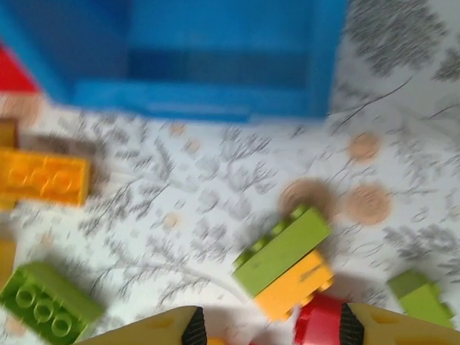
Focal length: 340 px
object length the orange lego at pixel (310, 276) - 5cm
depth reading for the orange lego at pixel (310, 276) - 20cm
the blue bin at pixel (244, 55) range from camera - 23cm
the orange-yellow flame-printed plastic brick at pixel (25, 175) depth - 22cm
